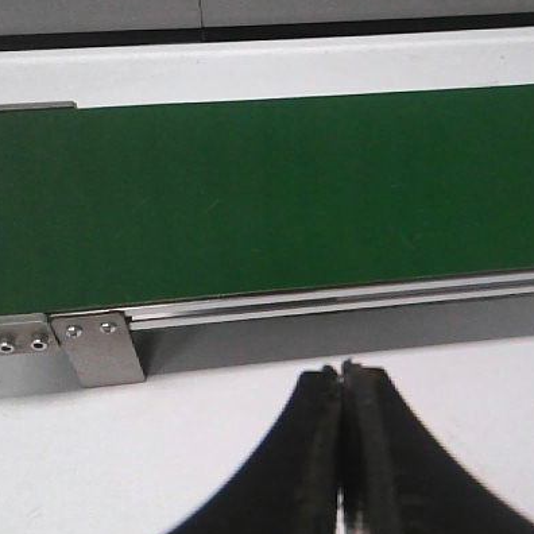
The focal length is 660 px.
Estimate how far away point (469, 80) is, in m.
0.565
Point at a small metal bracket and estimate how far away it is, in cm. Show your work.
Position in the image: (96, 339)
Edges: (69, 358), (130, 337)
Span in the image = sqrt((130 - 69)^2 + (358 - 337)^2) = 65 px
Real span: about 3.5 cm
Depth = focal length * real span / span in the image = 660 * 3.5 / 65 = 35.5 cm
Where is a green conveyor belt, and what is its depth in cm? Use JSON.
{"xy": [54, 209], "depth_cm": 35.9}
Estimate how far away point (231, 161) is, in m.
0.389
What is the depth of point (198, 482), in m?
0.343
